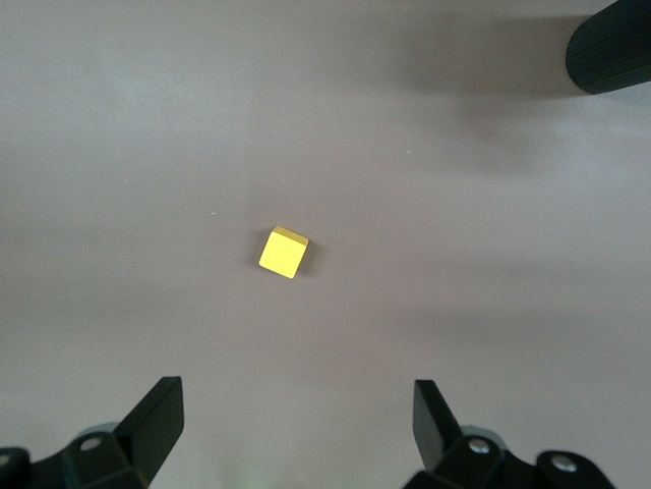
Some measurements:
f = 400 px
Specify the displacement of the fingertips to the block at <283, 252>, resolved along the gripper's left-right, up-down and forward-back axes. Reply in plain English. Looks like 4.4 centimeters to the left, 1.1 centimeters up and 35.6 centimeters forward.
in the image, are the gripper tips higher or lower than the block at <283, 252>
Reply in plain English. In the image, the gripper tips appear lower than the block at <283, 252>.
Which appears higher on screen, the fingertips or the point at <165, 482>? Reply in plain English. In the photo, the fingertips appear higher than the point at <165, 482>.
